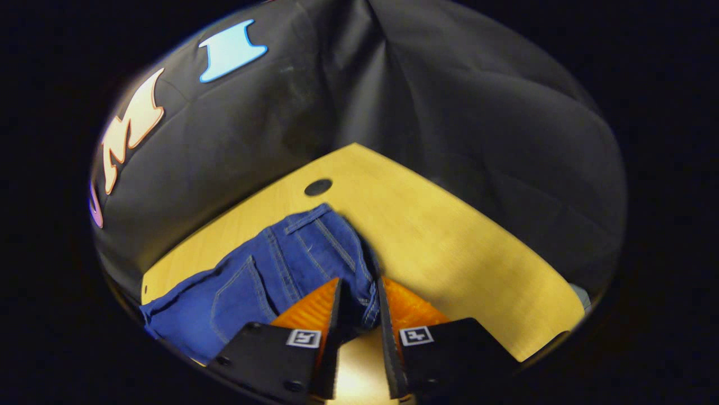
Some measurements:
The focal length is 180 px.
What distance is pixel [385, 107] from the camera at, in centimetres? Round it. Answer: 45
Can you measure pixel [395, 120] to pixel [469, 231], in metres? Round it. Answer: 0.46
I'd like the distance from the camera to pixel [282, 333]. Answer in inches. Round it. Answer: 2
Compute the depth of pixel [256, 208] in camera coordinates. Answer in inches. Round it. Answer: 12
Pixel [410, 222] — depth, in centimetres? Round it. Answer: 19
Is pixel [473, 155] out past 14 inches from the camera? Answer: yes
